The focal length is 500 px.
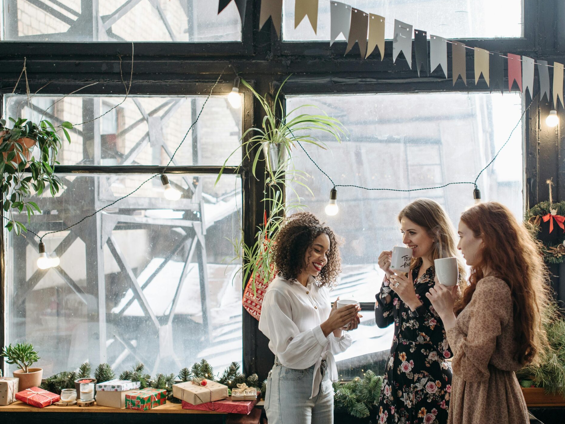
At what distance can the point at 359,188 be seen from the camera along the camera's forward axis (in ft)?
9.57

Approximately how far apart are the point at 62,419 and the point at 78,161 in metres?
1.42

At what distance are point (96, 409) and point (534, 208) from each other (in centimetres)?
257

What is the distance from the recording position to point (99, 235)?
9.62ft

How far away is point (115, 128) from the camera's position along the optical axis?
2915 millimetres

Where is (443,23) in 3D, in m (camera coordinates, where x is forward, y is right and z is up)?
(2.91, 0.94, 1.09)

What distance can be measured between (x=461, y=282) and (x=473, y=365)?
48cm

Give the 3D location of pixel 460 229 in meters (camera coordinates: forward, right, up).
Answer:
(1.78, 0.64, -0.06)

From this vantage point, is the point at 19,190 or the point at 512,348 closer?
the point at 512,348

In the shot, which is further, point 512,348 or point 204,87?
point 204,87

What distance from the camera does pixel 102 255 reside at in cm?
293

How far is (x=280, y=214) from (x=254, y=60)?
35.6 inches

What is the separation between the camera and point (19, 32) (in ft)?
9.72

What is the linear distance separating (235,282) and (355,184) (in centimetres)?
91

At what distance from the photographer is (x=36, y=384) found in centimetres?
276

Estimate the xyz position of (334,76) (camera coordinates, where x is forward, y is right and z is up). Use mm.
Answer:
(2856, 300, 773)

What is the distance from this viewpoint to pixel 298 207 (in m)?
2.72

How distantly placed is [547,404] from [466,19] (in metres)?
2.14

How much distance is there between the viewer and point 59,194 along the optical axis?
293cm

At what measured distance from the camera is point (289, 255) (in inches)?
85.7

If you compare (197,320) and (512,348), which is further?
(197,320)
